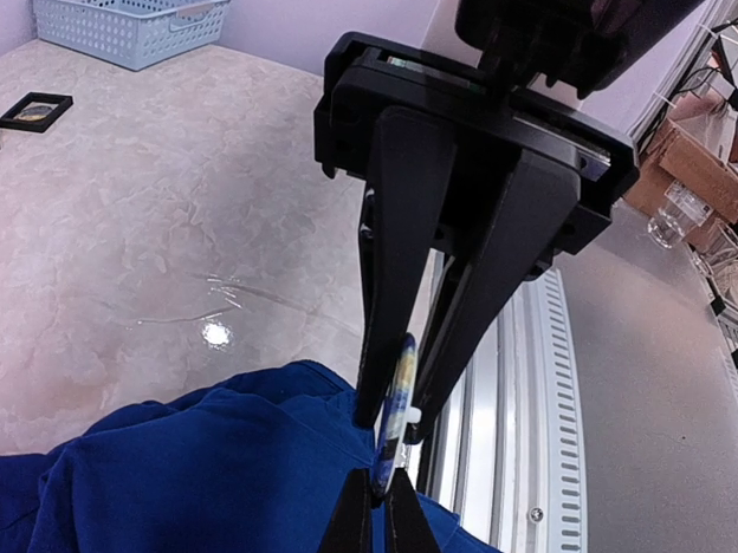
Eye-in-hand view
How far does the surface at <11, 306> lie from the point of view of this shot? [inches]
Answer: around 8.4 in
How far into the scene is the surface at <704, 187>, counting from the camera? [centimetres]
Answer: around 58.1 cm
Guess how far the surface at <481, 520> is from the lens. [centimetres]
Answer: around 22.8 cm
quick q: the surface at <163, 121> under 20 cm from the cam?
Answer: no
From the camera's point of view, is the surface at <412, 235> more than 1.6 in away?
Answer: yes
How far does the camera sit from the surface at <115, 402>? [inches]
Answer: around 8.1 in
